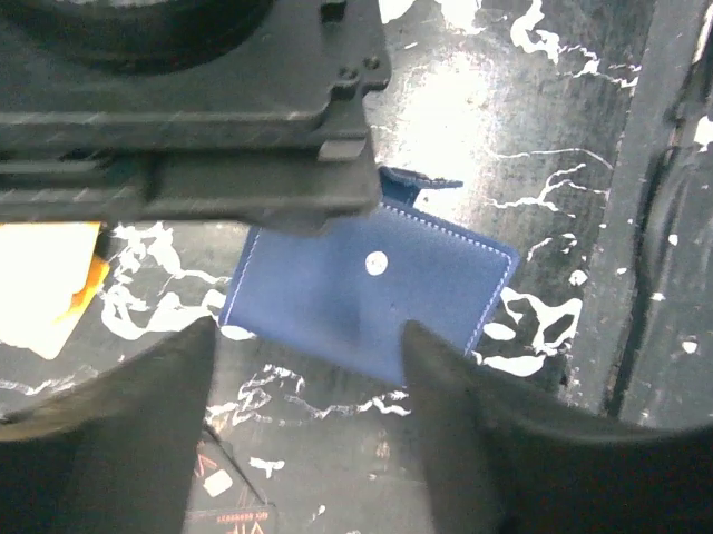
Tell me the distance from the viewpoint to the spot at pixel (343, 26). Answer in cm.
10.2 cm

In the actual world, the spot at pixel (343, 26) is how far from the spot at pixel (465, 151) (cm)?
12.1 cm

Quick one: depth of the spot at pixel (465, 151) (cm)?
21.2 cm

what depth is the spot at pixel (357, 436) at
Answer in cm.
23.2 cm

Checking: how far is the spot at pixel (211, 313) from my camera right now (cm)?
21.5 cm

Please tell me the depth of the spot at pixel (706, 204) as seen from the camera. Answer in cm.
22.9 cm

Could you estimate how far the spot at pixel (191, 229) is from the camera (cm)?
20.8 cm

